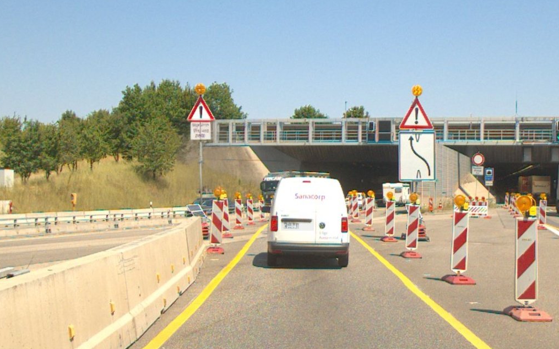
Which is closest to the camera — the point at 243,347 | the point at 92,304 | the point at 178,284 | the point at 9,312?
the point at 9,312

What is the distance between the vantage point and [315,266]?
19044 mm

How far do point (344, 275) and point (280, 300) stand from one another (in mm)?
4255

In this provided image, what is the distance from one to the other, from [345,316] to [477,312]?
6.18ft

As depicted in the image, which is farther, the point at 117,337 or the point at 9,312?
the point at 117,337

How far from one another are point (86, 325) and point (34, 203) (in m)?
67.3

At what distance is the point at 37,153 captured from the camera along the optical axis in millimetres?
77177

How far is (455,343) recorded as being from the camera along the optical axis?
9423 millimetres

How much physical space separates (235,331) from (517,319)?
376cm

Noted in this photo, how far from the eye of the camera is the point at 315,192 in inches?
709

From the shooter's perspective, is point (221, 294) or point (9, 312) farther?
point (221, 294)

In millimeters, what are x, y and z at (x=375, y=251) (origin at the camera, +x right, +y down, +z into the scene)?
(2574, 1964, 23728)

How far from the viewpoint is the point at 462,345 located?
360 inches

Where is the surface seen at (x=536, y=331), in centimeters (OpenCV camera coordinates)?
(299, 175, 1016)

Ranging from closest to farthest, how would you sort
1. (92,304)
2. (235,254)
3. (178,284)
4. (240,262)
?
(92,304)
(178,284)
(240,262)
(235,254)

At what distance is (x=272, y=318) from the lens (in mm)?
11116

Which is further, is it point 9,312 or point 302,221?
point 302,221

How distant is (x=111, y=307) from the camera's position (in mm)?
8338

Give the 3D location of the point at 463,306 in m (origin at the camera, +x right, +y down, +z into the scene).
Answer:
(2.61, 1.79, 12.47)

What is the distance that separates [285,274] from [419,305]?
16.0 feet

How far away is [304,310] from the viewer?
39.6 feet

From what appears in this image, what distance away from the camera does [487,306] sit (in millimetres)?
12435

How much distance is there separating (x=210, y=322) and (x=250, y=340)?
126 cm
